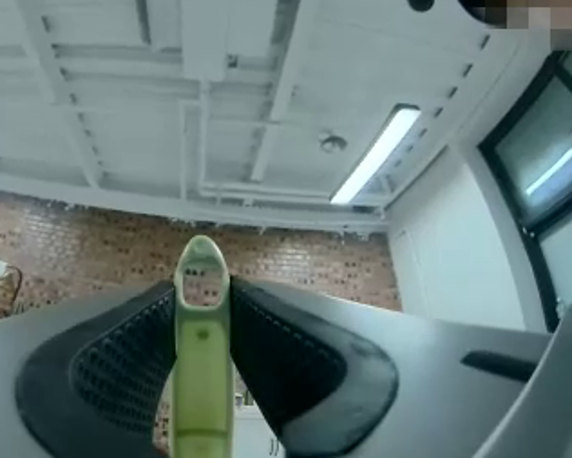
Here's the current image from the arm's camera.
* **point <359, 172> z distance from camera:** 2.30 meters
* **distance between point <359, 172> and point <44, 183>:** 3.41 meters
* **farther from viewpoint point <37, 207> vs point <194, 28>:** point <37, 207>
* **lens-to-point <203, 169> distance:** 2.33 meters
